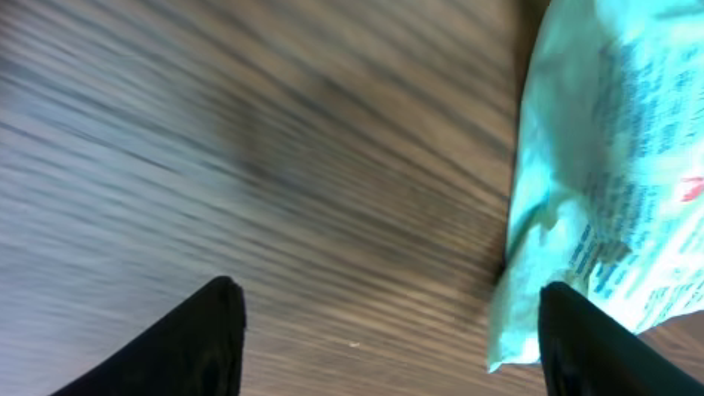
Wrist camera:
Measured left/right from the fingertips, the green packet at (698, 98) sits 5.9 centimeters to the right.
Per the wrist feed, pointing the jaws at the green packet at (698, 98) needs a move up.
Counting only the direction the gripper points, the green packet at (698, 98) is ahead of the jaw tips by 1.7 centimeters.
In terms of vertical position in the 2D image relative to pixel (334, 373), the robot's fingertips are further up.
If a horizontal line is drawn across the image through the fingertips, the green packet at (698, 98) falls above it.
